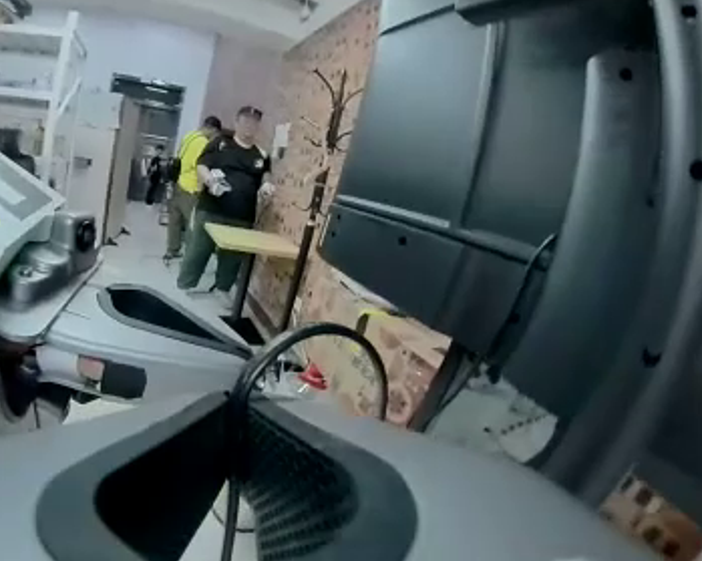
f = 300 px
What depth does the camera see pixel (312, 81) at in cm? Roughly 203 cm from the viewpoint.
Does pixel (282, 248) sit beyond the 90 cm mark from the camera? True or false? True
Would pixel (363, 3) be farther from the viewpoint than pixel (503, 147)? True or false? True
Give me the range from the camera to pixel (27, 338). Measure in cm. It's roughly 7 cm from the lens.
